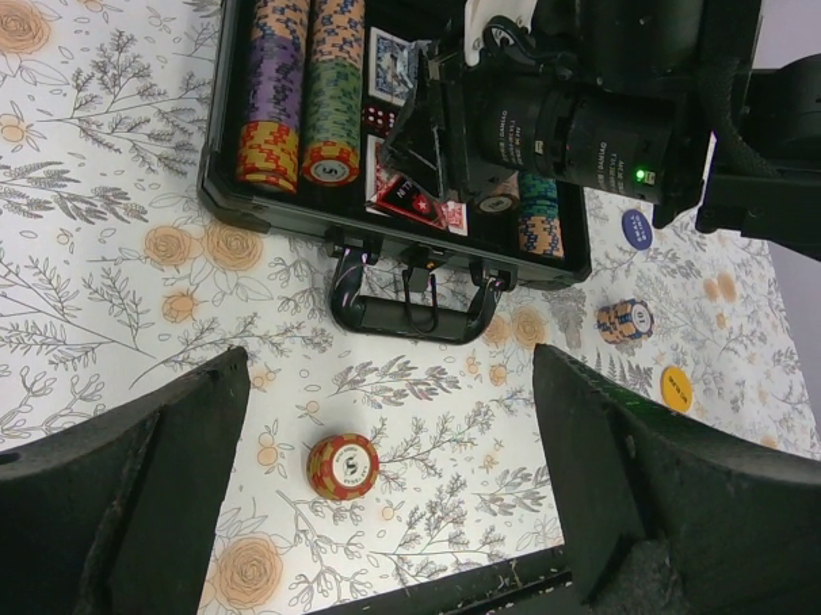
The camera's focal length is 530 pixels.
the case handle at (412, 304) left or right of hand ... right
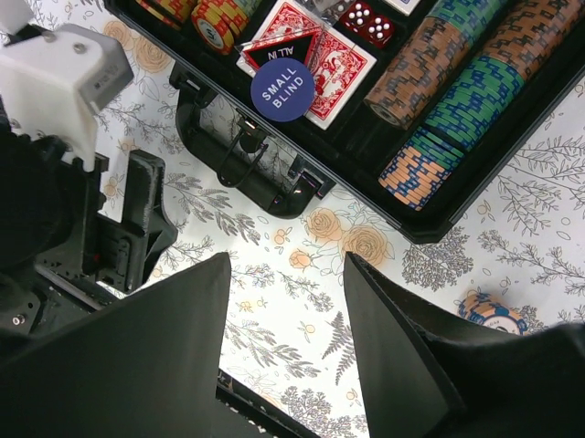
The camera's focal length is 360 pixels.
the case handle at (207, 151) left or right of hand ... left
